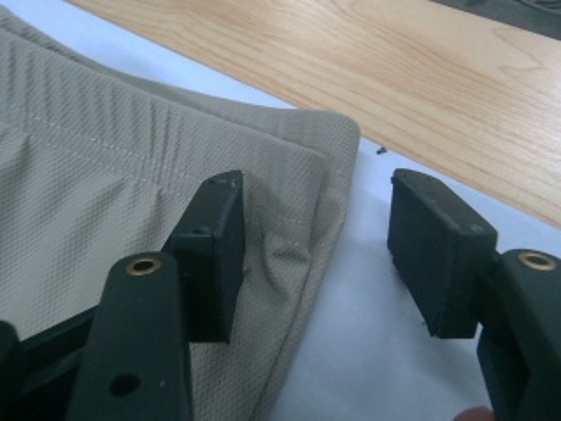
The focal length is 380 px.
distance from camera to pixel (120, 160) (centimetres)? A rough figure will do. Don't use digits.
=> twelve centimetres
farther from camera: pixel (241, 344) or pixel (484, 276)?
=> pixel (241, 344)
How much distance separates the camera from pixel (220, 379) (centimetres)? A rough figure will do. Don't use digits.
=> nine centimetres
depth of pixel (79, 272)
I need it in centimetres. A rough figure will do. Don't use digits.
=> eleven centimetres
